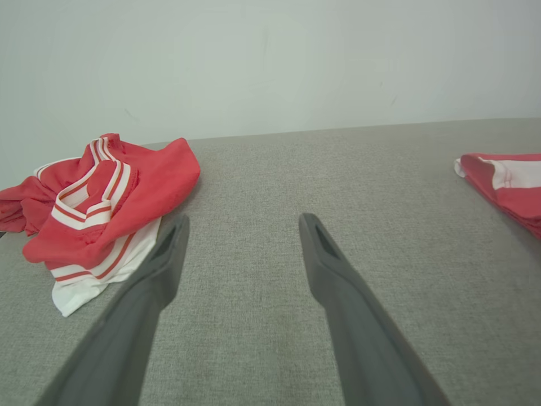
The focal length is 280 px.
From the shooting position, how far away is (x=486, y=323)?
7.22 inches

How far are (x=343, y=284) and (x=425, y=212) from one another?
0.716ft

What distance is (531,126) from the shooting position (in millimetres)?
437

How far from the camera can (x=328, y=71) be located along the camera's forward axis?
59.3 centimetres

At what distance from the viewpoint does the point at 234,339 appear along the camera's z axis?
0.180 meters

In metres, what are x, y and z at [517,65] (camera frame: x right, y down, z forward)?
(0.506, -0.281, 0.595)

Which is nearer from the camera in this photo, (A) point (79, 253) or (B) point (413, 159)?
(A) point (79, 253)

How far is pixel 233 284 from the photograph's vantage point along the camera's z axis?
0.692 feet

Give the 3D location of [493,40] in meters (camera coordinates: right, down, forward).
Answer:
(0.437, -0.320, 0.570)

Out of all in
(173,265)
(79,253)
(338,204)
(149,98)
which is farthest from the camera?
(149,98)

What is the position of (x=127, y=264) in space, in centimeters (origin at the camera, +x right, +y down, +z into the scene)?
(-12.3, 5.3, 22.1)

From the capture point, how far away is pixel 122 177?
0.274 metres

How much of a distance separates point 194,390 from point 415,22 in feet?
2.258

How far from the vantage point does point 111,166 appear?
0.278 metres

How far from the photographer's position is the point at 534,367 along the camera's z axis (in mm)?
163

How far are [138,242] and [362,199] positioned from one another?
0.218m

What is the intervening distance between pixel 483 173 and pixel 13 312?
443mm

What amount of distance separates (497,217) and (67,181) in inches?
16.68

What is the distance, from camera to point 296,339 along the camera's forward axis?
18.0 centimetres

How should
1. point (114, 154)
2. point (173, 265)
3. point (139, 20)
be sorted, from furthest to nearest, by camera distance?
point (139, 20)
point (114, 154)
point (173, 265)

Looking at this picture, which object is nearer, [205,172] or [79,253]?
[79,253]

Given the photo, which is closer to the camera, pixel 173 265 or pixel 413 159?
pixel 173 265

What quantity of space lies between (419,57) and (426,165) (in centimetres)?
37.7
